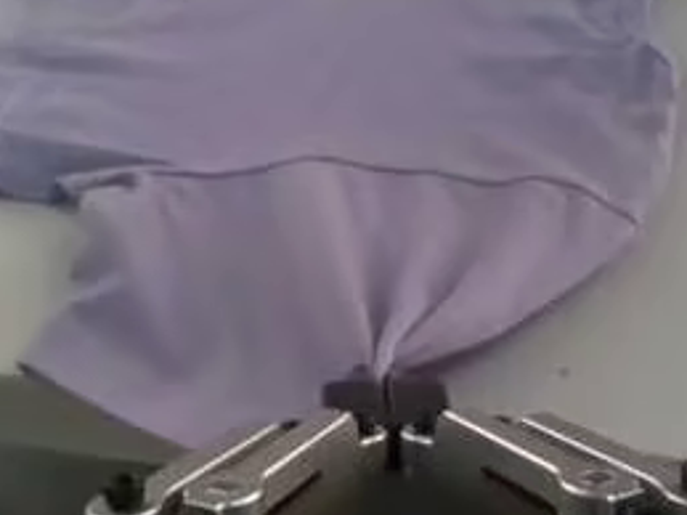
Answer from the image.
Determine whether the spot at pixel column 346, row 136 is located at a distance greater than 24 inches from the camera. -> No.
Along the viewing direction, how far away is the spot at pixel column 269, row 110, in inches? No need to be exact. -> 16
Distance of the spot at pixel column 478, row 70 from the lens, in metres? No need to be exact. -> 0.42
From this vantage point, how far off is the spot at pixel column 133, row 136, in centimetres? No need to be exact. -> 37
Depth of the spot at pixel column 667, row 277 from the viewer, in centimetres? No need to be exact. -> 31
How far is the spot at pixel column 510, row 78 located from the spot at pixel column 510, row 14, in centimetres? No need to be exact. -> 7
